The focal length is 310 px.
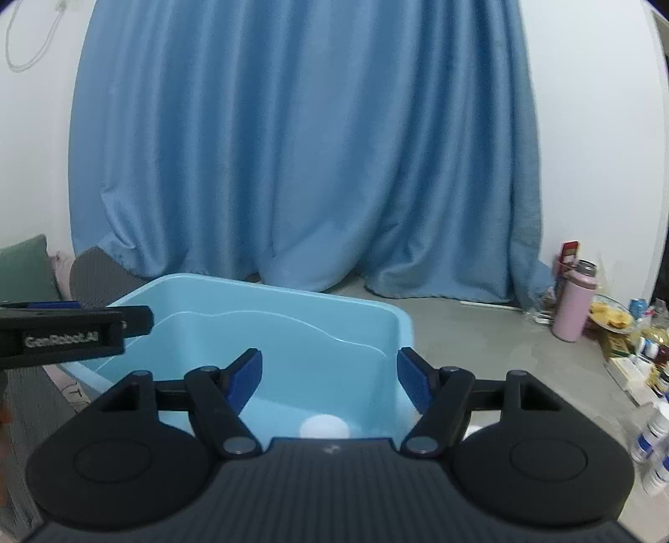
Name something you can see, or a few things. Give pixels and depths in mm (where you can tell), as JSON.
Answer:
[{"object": "pink flask", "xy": [572, 303], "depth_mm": 561}, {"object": "tub", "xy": [293, 299], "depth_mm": 350}, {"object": "white bottle", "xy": [324, 427]}]

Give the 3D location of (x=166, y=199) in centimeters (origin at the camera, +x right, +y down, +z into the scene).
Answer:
(-49.3, -24.2, 79.3)

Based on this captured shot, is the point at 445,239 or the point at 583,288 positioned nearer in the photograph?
the point at 583,288

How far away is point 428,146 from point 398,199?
0.157 m

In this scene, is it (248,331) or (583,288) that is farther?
(583,288)

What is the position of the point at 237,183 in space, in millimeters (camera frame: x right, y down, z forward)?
(-266, -270, 789)

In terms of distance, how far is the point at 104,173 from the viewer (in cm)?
72.3

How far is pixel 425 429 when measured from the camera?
6.3 centimetres

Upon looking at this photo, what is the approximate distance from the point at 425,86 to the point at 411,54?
0.091 m

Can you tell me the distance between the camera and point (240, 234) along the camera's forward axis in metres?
0.848

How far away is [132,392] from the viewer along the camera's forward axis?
0.073 meters

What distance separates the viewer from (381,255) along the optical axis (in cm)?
79.5

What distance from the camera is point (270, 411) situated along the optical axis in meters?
0.390

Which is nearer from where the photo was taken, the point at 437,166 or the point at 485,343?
the point at 485,343

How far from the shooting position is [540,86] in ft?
1.950

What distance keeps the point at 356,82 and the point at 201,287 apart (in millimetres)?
601

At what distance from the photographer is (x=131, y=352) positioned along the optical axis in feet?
0.990

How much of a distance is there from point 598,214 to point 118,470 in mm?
1091
